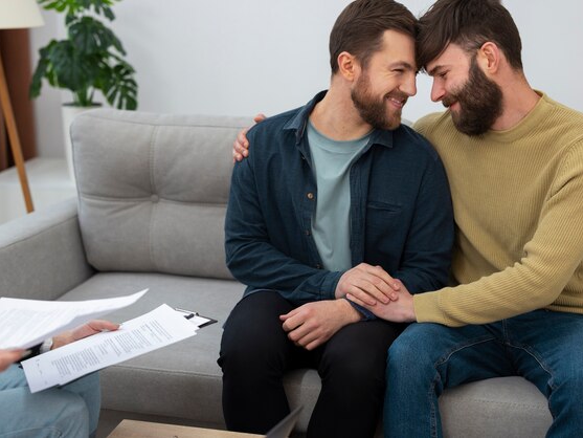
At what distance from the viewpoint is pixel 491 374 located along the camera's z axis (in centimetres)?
187

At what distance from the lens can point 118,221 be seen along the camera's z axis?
8.24 feet

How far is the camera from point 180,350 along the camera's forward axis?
2057 millimetres

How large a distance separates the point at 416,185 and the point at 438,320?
12.6 inches

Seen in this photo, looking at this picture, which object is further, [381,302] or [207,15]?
[207,15]

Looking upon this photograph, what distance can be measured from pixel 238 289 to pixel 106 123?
2.03 feet

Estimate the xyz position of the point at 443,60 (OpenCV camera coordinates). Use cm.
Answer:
(34, -35, 193)

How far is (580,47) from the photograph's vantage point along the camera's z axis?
3.19 m

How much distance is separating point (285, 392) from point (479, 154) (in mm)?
691

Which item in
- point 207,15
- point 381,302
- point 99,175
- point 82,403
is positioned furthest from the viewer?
point 207,15

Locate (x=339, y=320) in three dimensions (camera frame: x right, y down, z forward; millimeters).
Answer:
(105, 221, 1893)

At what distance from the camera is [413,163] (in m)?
2.00

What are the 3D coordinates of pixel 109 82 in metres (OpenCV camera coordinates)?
(-0.73, -0.55, 3.46)

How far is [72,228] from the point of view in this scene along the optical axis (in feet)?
8.33

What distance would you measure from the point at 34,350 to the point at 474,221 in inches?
39.4

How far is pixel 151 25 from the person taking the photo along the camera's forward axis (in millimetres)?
3577

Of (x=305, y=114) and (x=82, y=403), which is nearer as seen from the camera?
(x=82, y=403)

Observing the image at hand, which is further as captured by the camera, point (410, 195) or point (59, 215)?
point (59, 215)

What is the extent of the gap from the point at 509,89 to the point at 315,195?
0.50 meters

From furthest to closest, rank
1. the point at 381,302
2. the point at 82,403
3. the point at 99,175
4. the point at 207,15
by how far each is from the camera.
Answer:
the point at 207,15, the point at 99,175, the point at 381,302, the point at 82,403

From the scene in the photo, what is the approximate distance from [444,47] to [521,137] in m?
0.26

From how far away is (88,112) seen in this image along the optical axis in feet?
8.35

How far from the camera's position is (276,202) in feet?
6.82
